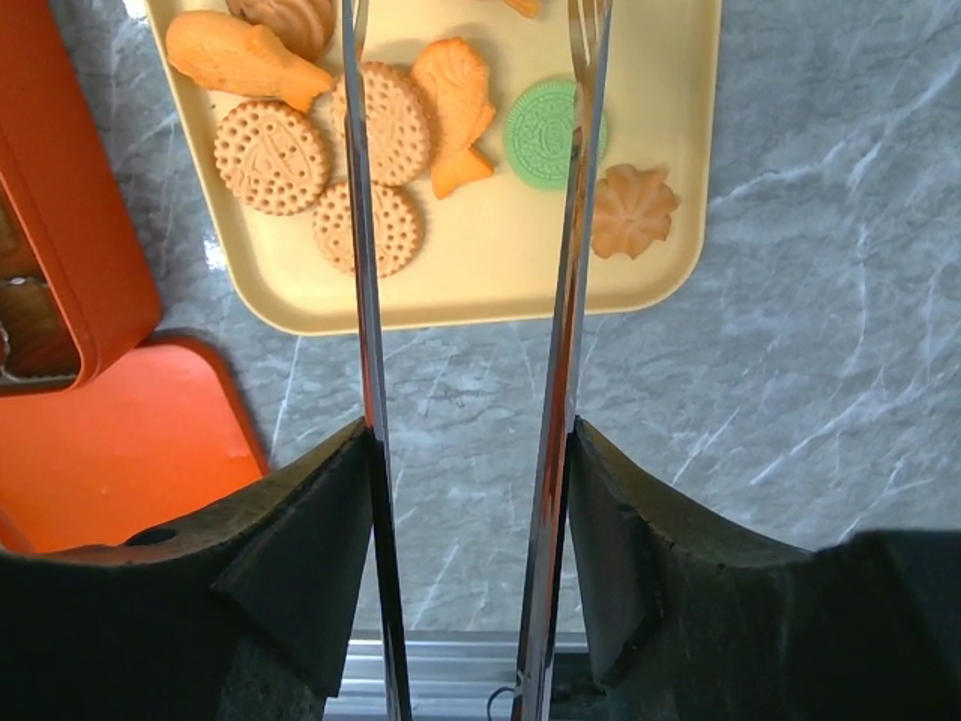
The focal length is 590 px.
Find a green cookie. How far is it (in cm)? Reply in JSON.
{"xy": [541, 125], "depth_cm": 24.7}
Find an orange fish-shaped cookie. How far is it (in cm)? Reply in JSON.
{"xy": [455, 92], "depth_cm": 23.2}
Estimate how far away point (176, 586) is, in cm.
5.6
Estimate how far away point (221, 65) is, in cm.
22.0
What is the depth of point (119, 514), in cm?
37.0
